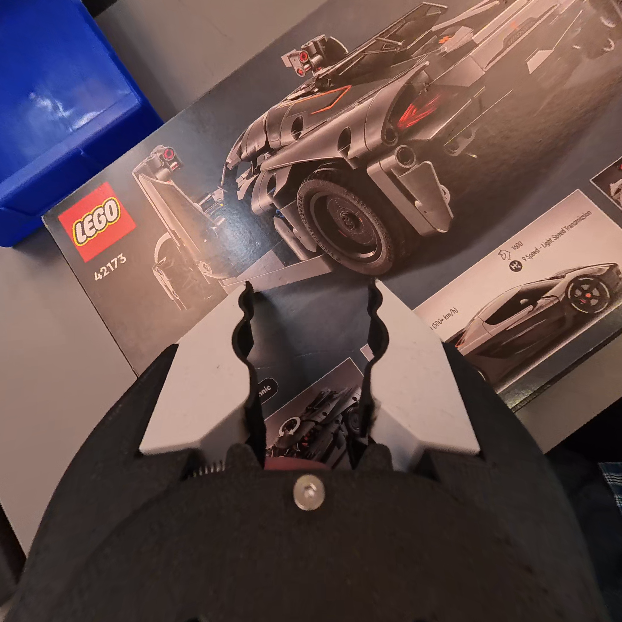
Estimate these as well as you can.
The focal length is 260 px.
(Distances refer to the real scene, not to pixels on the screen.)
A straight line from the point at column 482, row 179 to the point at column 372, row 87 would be 8.8 centimeters long.
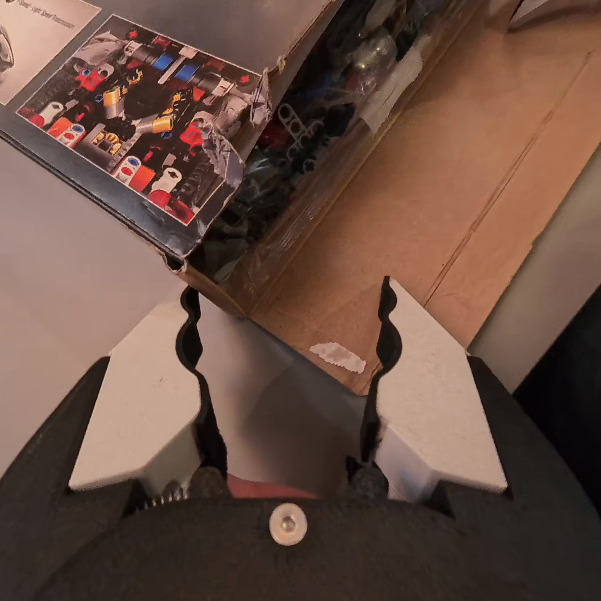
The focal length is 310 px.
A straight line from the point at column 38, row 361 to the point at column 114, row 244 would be 7.9 centimeters long.
